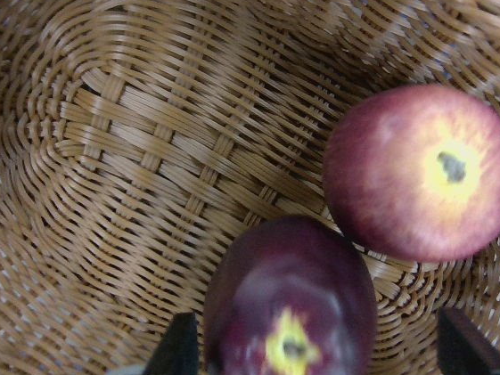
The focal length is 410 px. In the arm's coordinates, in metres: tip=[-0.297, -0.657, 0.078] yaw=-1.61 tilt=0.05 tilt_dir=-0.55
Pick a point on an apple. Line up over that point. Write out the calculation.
Apple: at (422, 177)
Going straight down, the gripper lands at: (315, 324)
Offset right in the image ~ 0.038 m
Offset up in the image ~ 0.058 m
Image right, in the arm's axes = (cos(yaw), sin(yaw)) = (cos(-1.61), sin(-1.61)) = (-0.039, -0.999)
Image up, in the arm's axes = (-sin(yaw), cos(yaw)) = (0.999, -0.039)
Move = offset right * image right + offset up * image up = 0.038 * (-0.039, -0.999) + 0.058 * (0.999, -0.039) = (0.056, -0.040) m
New position = tip + move = (-0.297, -0.657) + (0.056, -0.040) = (-0.241, -0.697) m
Distance to move = sqrt(0.056**2 + (-0.040)**2) = 0.069 m
Lined up to begin with (within 0.02 m)? 0.069 >= 0.02, so no
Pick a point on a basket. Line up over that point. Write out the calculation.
Basket: at (174, 93)
Going straight down, the gripper lands at: (315, 324)
Offset right in the image ~ -0.066 m
Offset up in the image ~ 0.098 m
Image right, in the arm's axes = (cos(yaw), sin(yaw)) = (cos(-1.61), sin(-1.61)) = (-0.039, -0.999)
Image up, in the arm's axes = (-sin(yaw), cos(yaw)) = (0.999, -0.039)
Move = offset right * image right + offset up * image up = -0.066 * (-0.039, -0.999) + 0.098 * (0.999, -0.039) = (0.100, 0.062) m
New position = tip + move = (-0.297, -0.657) + (0.100, 0.062) = (-0.197, -0.595) m
Distance to move = sqrt(0.100**2 + 0.062**2) = 0.118 m
Lined up to begin with (within 0.02 m)? 0.118 >= 0.02, so no
